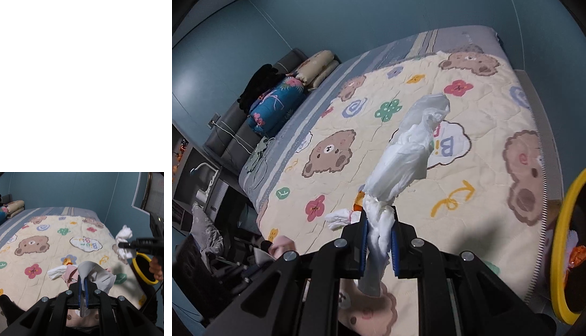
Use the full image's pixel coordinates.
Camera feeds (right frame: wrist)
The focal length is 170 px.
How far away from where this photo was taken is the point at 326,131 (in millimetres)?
652

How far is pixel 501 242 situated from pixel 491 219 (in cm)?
4.0

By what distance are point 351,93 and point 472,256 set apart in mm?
795

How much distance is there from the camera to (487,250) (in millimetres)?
174

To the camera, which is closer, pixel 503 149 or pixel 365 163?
pixel 503 149

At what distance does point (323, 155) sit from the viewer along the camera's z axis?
55.5 cm

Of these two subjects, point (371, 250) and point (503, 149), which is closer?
point (371, 250)

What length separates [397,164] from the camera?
78 millimetres

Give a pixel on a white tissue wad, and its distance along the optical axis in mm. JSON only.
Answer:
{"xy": [404, 153], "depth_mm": 77}

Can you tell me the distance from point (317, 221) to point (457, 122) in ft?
1.362

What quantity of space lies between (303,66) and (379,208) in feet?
6.558

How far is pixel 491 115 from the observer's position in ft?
0.948

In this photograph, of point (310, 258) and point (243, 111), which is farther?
point (243, 111)

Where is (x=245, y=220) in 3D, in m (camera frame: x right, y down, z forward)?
(-1.311, 0.511, 1.156)

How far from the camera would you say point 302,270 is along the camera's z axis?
62mm

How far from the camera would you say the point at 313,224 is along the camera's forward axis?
1.258ft

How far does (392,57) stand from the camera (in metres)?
0.963

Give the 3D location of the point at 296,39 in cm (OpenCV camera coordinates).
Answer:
(-116.3, -183.4, 156.3)
